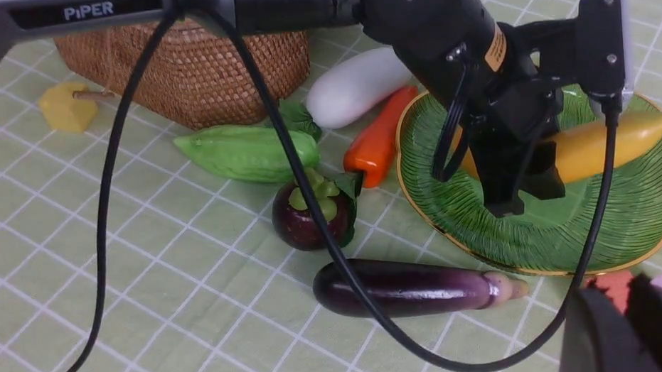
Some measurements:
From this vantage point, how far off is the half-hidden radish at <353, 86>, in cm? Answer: 60.8 cm.
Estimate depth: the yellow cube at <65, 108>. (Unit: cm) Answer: 61.9 cm.
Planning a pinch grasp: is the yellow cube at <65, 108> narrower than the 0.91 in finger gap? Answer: No.
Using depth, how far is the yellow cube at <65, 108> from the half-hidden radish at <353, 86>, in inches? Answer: 10.9 in.
